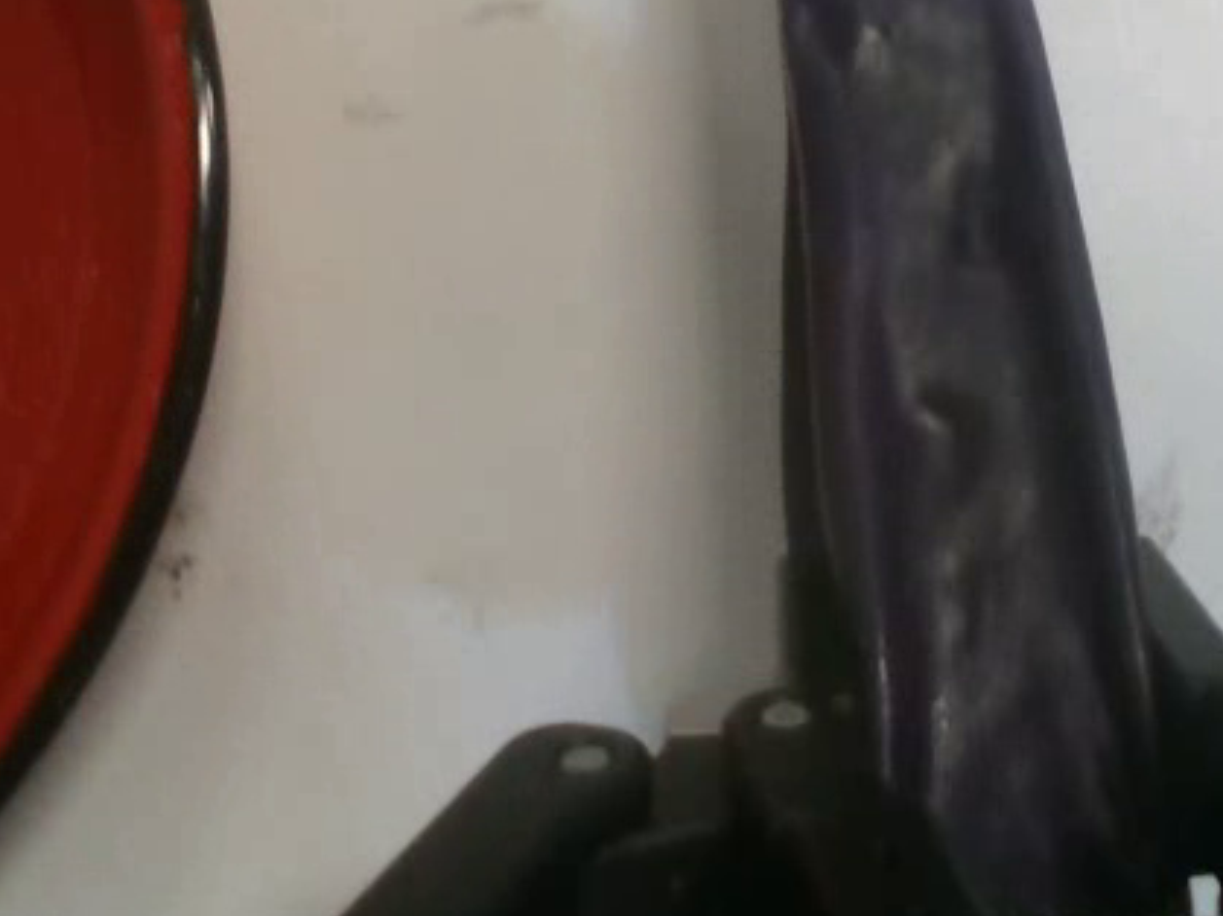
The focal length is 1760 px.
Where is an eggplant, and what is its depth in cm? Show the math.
Location: (955, 474)
Edge pixels: (789, 298), (1088, 271)
Size in the image = sqrt((1088 - 789)^2 + (298 - 271)^2) = 300 px
Physical size: about 2.9 cm
Depth = focal length * physical size / size in the image = 1760 * 2.9 / 300 = 17.0 cm
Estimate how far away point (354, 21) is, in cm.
26.0
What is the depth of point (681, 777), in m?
0.14
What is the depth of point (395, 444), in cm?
25.2
